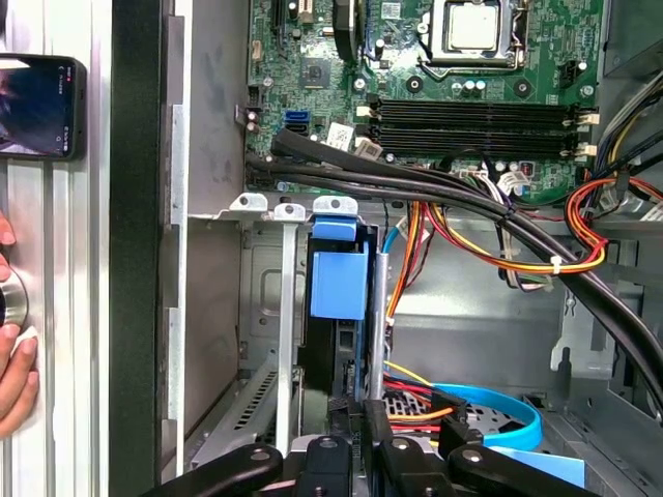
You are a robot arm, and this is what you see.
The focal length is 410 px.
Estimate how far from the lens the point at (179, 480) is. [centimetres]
9.2 centimetres

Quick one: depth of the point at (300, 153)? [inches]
9.2 inches

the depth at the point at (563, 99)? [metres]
0.284 metres

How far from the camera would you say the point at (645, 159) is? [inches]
11.5 inches

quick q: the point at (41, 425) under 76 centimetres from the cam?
yes

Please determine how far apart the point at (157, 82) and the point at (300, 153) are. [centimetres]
10.0 centimetres

